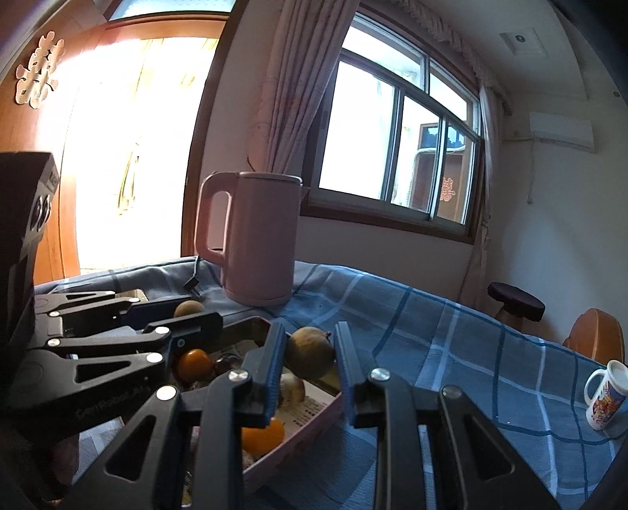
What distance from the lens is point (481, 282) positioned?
6.289ft

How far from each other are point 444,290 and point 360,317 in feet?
6.496

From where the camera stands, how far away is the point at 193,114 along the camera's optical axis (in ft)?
2.857

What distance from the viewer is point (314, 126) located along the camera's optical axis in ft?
3.461

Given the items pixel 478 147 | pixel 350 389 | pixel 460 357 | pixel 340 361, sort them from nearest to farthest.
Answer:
1. pixel 350 389
2. pixel 340 361
3. pixel 460 357
4. pixel 478 147

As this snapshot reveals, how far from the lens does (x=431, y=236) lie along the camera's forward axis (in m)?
1.654

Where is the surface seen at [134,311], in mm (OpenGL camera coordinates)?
(-110, -27, -123)

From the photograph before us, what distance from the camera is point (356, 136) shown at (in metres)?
1.257

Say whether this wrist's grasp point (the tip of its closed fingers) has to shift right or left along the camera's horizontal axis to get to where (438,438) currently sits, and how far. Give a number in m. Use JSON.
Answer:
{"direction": "right", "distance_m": 0.040}

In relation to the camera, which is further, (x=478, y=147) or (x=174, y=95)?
(x=478, y=147)

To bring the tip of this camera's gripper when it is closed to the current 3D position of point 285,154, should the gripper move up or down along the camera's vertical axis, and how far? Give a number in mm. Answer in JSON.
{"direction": "up", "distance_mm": 521}

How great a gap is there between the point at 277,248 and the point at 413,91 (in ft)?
5.441

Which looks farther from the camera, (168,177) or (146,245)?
(146,245)

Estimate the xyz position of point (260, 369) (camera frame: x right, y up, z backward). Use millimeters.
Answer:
(-17, -38, -83)

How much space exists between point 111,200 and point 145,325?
143.3cm

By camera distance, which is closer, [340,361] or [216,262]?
[340,361]

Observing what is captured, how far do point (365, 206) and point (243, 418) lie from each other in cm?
144.8

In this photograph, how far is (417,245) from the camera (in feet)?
5.280

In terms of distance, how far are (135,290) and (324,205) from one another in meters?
1.050

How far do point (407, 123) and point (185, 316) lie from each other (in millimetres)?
1801

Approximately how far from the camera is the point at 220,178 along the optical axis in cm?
36.1

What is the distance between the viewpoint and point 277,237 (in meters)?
0.394

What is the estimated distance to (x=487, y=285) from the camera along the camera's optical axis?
1999mm

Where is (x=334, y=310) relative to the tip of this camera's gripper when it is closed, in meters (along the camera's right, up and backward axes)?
(0.048, -0.037, -0.284)

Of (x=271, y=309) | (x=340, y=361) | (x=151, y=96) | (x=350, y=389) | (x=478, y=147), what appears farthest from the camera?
(x=478, y=147)

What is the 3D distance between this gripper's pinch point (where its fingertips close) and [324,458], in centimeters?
12.8

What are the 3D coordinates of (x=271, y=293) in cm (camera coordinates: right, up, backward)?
(-6.2, -4.3, -41.2)
